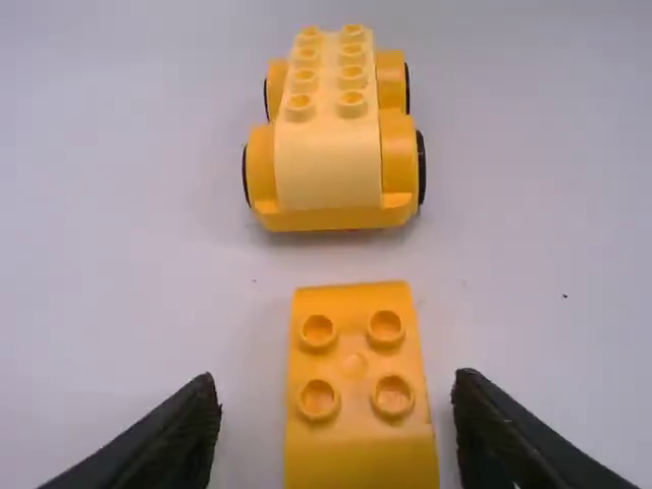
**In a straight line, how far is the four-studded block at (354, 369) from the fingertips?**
Approx. 10 mm

